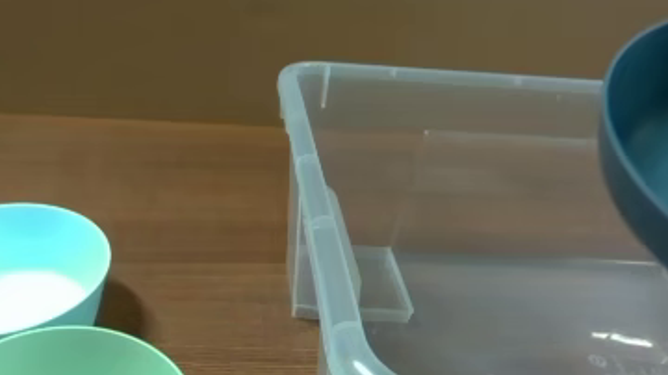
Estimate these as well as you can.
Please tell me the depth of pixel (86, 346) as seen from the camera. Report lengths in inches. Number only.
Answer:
10.5
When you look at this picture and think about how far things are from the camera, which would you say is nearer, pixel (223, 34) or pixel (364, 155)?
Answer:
pixel (364, 155)
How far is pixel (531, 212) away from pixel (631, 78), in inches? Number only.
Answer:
5.6
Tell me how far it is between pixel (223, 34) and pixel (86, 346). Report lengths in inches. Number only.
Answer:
14.7
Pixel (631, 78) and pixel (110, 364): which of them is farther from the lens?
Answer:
pixel (631, 78)
